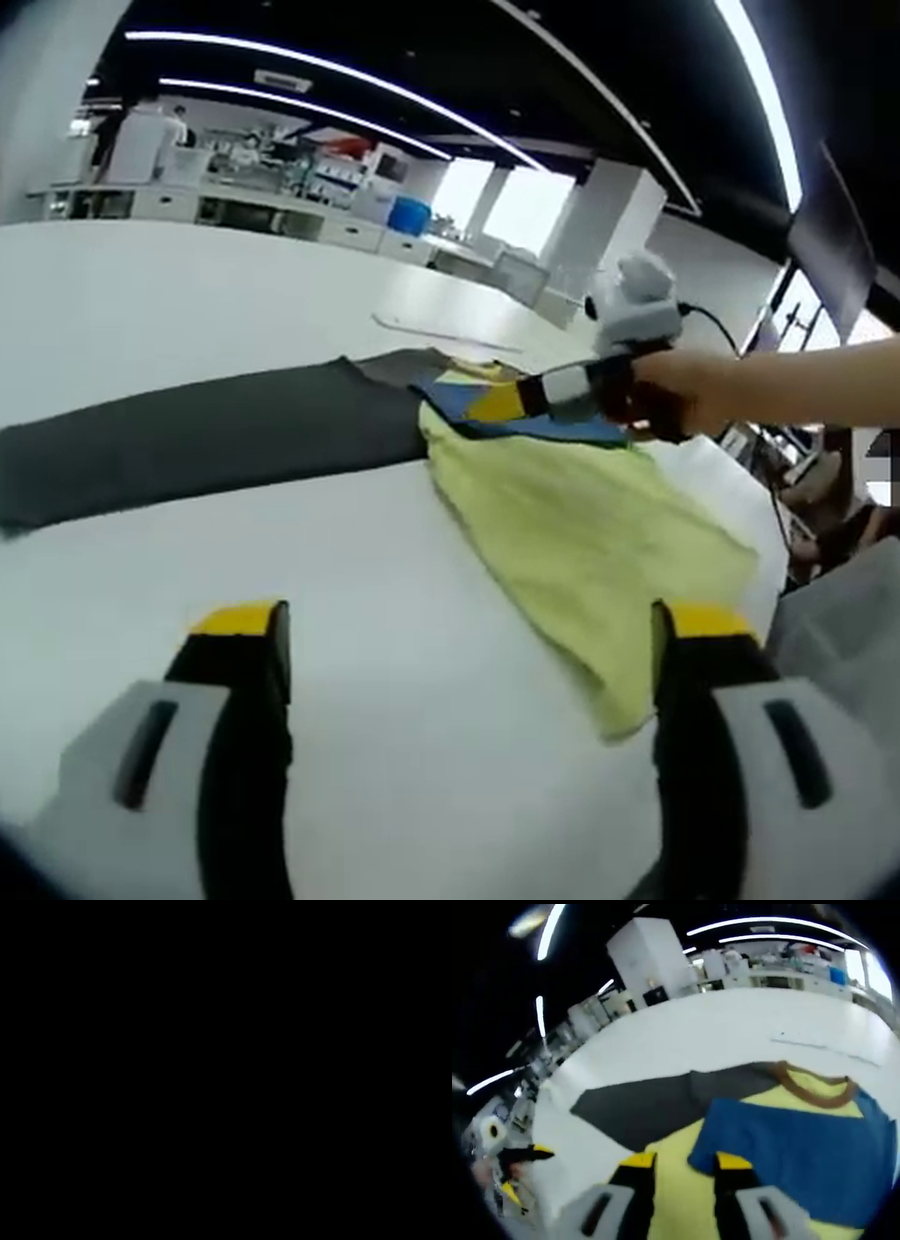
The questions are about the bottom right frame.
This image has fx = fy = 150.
At what distance from the camera does the yellow cloth near (x=673, y=1198) appear?
approximately 10.8 cm
Tell me if the point at (x=770, y=1155) is farther away than the point at (x=612, y=1091).
no
Distance of the point at (x=755, y=1108) from the lens?
approximately 15.1 cm
Order the point at (x=666, y=990) and the point at (x=786, y=1162) by distance to the camera: which is closest?
the point at (x=786, y=1162)
